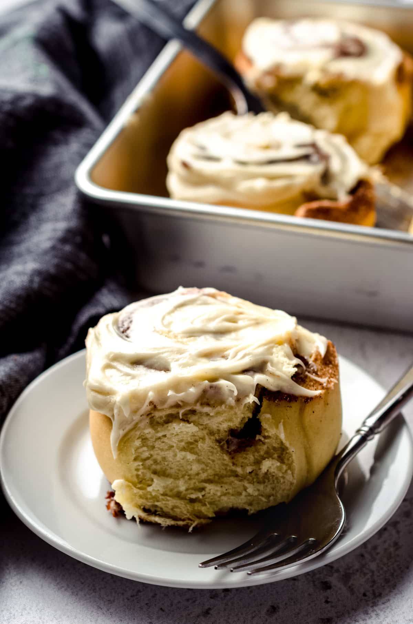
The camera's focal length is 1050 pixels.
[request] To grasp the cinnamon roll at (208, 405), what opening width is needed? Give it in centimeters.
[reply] approx. 9.0 cm
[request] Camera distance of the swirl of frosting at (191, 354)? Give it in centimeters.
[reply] approx. 37.1 cm
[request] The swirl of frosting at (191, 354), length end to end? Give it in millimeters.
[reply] approx. 85 mm
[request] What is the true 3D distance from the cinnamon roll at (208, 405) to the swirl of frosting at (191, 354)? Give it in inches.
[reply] approx. 0.8 in
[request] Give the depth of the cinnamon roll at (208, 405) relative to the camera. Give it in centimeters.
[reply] approx. 36.5 cm
